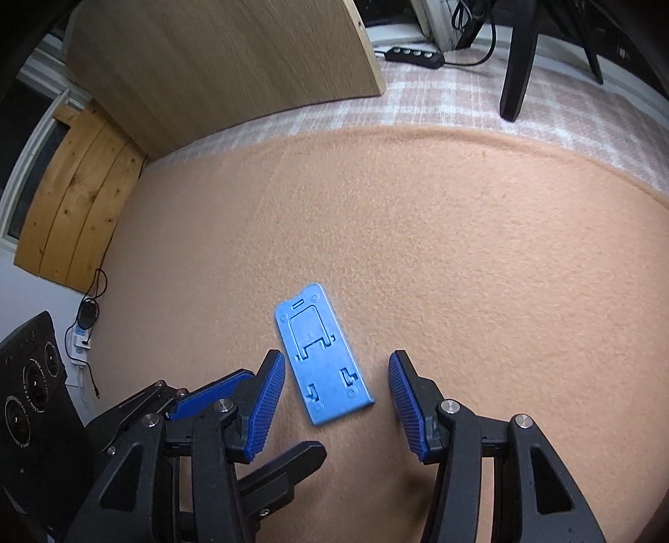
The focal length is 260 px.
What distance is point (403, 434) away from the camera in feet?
0.37

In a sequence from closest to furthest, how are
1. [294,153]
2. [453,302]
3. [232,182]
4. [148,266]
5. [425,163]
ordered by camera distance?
[453,302] < [425,163] < [294,153] < [232,182] < [148,266]

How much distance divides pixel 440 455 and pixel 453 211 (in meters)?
0.12

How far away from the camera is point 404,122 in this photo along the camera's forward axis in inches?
6.42

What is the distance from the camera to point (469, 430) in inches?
2.44

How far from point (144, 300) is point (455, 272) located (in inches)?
13.27

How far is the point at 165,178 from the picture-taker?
1.138ft

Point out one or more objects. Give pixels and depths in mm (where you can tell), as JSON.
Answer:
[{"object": "checked cloth", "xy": [459, 100], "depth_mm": 147}, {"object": "power strip", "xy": [414, 55]}, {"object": "wooden board", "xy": [225, 62]}, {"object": "plate", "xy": [322, 360], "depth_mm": 135}]

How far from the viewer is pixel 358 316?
0.14 metres

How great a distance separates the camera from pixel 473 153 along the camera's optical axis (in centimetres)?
13.3

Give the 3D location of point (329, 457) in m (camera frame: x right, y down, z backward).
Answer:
(-0.004, 0.096, -0.125)

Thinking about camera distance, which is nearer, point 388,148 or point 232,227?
point 388,148

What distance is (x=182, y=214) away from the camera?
0.27 metres

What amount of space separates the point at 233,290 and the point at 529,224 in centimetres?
20.5

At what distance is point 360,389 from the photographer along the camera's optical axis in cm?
12.1

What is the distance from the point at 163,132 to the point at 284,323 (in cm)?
45.2

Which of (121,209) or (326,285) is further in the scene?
(121,209)

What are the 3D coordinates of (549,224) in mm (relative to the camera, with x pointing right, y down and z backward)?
(119, -36, -103)
